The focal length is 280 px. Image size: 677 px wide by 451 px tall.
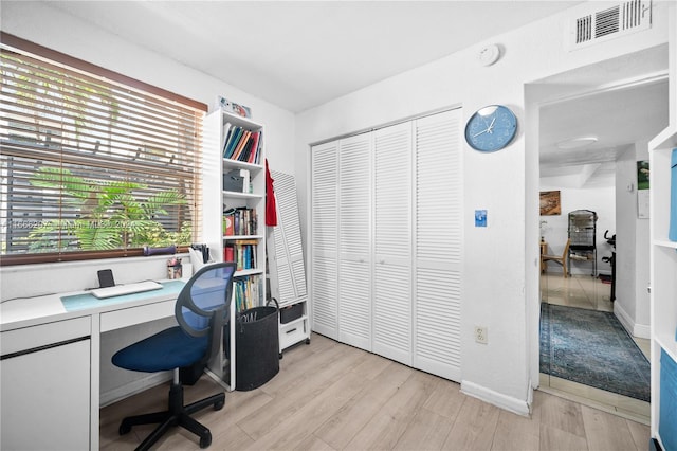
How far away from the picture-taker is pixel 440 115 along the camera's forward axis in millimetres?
2303

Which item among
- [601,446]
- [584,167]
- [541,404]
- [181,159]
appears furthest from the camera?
[584,167]

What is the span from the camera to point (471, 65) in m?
2.10

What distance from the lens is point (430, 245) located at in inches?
92.8

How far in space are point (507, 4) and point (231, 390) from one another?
3.23 m

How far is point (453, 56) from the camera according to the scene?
2191 millimetres

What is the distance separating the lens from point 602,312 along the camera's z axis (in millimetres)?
3725

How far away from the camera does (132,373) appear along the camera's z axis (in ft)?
6.81

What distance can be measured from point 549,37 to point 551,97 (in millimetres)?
422

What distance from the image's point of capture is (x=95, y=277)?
73.6 inches

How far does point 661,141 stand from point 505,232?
86 cm

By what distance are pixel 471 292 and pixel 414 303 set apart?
0.52 m

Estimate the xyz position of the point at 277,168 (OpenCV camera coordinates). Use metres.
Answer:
(-0.70, -0.65, 3.17)

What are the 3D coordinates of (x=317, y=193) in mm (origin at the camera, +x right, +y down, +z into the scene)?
(-236, -368, 3160)

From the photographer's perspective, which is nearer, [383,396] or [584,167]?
[383,396]

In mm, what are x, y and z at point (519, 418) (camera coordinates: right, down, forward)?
(1190, 1266, 1815)

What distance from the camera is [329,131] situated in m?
3.01

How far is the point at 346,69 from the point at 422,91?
0.69m

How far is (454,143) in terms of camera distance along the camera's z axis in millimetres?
2229

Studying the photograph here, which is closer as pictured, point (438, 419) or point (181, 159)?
point (438, 419)

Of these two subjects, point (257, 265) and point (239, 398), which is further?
point (257, 265)

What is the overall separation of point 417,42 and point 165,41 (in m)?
1.89

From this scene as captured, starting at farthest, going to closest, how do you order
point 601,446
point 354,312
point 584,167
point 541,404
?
point 584,167
point 354,312
point 541,404
point 601,446
